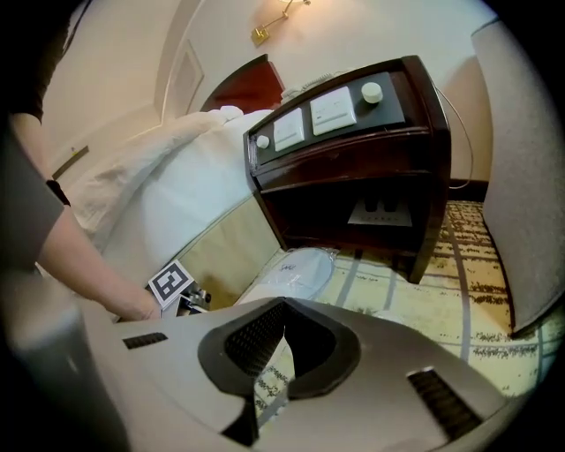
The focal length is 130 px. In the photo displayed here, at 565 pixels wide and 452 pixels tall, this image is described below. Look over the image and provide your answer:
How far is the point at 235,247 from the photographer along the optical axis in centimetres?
45.1

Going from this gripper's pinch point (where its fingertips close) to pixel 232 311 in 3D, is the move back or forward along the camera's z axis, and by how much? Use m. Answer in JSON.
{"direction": "back", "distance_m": 0.032}

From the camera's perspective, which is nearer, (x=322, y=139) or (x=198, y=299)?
(x=198, y=299)

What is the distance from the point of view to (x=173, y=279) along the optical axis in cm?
16.9

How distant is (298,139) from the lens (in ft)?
0.873

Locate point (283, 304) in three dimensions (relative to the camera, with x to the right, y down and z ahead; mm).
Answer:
(1, 60, 97)

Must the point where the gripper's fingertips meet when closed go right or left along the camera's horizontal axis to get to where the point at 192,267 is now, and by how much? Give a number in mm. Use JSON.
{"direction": "left", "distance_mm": 266}

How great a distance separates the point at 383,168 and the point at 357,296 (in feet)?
1.065

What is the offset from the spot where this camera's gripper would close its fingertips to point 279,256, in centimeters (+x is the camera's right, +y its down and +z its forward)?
(-0.9, 7.5, 49.6)

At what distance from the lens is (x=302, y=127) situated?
256 millimetres

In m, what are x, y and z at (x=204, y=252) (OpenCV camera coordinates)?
(-0.242, 0.072, 0.373)

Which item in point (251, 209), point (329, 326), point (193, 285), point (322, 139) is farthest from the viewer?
point (251, 209)

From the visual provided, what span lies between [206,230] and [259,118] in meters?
0.695

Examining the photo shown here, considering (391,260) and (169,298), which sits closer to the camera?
(169,298)

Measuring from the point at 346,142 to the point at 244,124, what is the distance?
17.43 inches

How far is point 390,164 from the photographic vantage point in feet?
0.589

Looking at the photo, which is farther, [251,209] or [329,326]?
[251,209]

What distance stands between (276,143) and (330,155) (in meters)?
0.150

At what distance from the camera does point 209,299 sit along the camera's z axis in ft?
0.724

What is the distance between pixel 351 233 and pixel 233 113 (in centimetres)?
79.7

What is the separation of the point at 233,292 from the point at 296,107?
0.609 m

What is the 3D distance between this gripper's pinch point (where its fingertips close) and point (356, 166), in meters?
0.252

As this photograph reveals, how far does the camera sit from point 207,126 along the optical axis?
346mm

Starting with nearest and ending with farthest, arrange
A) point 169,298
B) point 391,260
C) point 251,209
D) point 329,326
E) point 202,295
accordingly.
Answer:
1. point 329,326
2. point 169,298
3. point 202,295
4. point 391,260
5. point 251,209

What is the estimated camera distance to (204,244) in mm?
372

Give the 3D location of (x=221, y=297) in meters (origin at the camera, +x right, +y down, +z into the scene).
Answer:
(-0.220, 0.246, 0.418)

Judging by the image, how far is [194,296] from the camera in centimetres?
17.9
